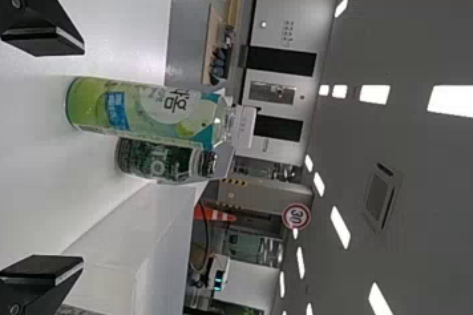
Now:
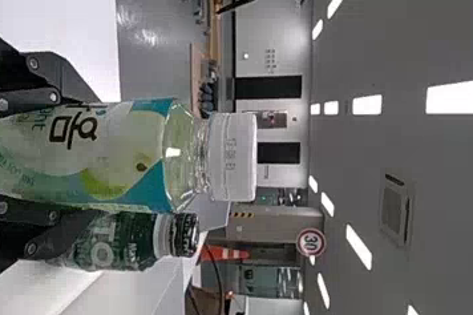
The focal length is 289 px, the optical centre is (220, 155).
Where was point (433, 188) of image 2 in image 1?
[418, 181]
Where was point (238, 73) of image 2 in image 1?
[253, 42]
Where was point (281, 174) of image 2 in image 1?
[279, 149]
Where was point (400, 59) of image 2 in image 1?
[415, 52]
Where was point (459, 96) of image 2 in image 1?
[460, 98]
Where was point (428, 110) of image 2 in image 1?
[429, 108]
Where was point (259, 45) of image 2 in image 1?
[279, 15]
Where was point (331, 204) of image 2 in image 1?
[322, 184]
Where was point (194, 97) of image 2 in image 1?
[206, 61]
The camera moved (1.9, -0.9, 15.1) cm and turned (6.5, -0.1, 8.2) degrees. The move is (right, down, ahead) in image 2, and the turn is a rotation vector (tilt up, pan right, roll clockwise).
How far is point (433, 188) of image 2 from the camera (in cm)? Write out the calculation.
Match in image 1: (418, 181)
Lens distortion: small
With the camera's turn undone = (418, 181) rotated by (-6.5, 0.1, -8.2) degrees = (425, 185)
Shift in x = 425 - 433 = -8 px, too small to triangulate
Estimated depth ≈ 289.2 cm
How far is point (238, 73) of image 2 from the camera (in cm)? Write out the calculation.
Match in image 1: (253, 42)
Lens distortion: small
With the camera's turn undone = (253, 42) rotated by (-6.5, 0.1, -8.2) degrees = (239, 75)
Shift in y = 75 - 73 = 2 px, too small to triangulate
Estimated depth ≈ 1080.3 cm
